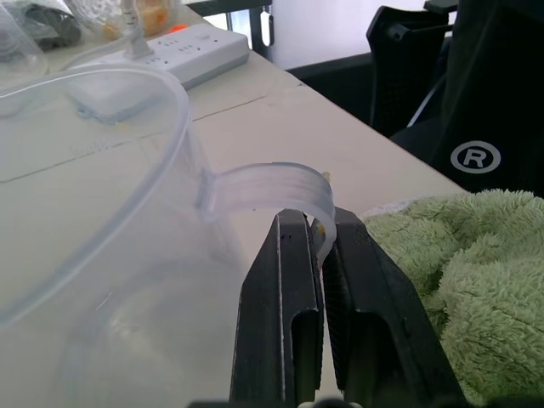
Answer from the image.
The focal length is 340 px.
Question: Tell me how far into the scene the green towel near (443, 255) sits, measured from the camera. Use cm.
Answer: approximately 14.0 cm

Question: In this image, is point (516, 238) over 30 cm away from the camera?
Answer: no

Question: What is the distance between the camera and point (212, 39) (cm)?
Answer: approximately 37.4 cm

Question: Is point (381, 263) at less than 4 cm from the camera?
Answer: no

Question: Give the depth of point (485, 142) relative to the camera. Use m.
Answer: approximately 0.348 m

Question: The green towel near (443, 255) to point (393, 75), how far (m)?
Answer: approximately 0.797 m

